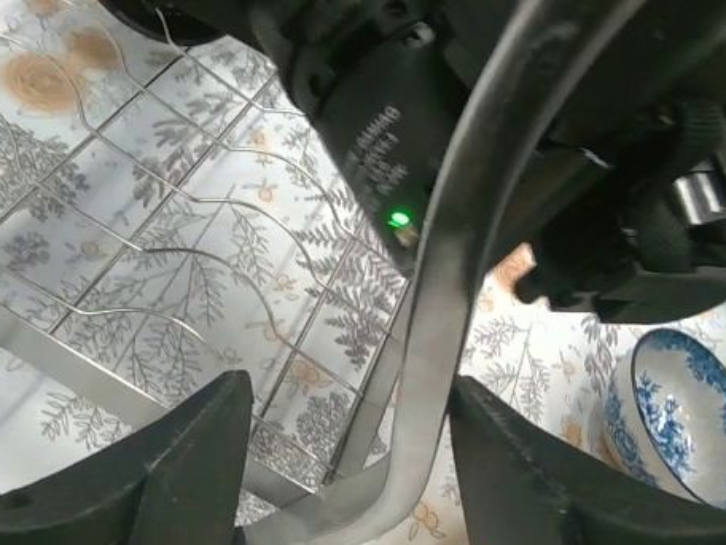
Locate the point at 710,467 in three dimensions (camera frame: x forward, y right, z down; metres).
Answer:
(0.407, 0.231, 0.129)

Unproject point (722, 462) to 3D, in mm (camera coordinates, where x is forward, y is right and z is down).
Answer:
(406, 238, 126)

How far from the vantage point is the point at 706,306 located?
0.193 metres

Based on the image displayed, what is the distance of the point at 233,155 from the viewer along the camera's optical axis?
14.51 inches

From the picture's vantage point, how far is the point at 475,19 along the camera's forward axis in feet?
0.423

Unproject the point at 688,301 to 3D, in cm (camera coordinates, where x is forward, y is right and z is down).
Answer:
(18.7, 9.7, 0.9)

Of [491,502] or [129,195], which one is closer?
[491,502]

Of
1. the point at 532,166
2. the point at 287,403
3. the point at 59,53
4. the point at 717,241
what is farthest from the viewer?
the point at 59,53

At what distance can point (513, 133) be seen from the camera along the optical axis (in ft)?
0.279

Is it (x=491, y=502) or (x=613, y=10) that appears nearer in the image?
(x=613, y=10)

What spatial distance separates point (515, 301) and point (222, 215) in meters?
0.209

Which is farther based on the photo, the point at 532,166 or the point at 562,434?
the point at 562,434

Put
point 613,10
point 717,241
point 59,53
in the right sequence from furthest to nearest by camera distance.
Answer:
point 59,53, point 717,241, point 613,10

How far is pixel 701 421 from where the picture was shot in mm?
427

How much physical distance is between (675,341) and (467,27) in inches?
13.96

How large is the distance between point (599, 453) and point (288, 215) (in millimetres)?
251

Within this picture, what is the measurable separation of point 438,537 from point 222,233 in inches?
7.73

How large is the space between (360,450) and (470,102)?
255 millimetres

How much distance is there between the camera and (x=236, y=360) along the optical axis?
1.001 feet

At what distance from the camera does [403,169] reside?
0.156m

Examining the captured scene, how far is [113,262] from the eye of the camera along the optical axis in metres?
0.297

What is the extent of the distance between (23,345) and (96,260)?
0.055 m

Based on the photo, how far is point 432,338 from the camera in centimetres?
11.0
